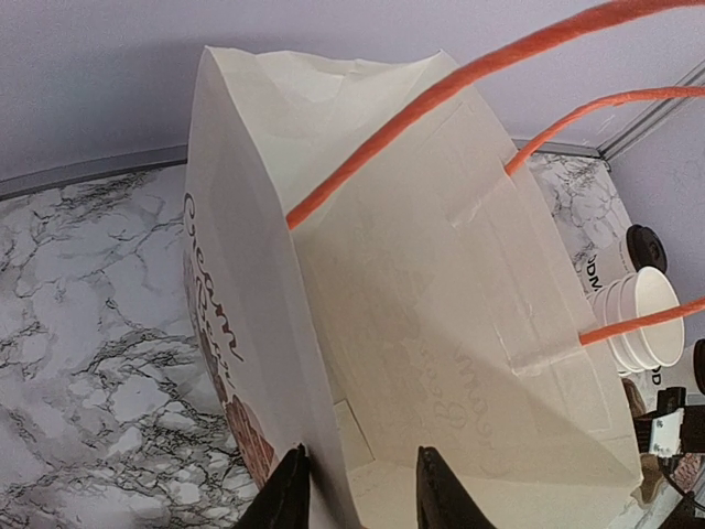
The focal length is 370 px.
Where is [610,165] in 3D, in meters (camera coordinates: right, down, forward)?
(0.565, -0.238, 0.682)

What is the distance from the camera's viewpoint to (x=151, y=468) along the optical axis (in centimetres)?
26.8

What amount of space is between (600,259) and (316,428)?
1.722 ft

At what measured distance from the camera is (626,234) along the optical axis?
1.353ft

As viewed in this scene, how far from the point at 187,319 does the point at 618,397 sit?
0.34 meters

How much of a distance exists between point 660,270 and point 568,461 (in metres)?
0.42

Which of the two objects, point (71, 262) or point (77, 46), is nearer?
point (77, 46)

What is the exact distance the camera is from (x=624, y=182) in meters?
0.66

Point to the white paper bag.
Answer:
(441, 331)

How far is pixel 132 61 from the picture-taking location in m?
0.27

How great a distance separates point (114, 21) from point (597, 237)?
2.346 feet

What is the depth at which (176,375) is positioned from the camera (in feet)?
1.00

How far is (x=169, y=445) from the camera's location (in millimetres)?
282

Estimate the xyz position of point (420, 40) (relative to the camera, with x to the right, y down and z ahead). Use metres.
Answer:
(0.066, -0.250, 0.346)

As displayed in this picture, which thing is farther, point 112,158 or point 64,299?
point 112,158

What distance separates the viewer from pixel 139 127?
1.126 ft

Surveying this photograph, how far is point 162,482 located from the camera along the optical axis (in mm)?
267
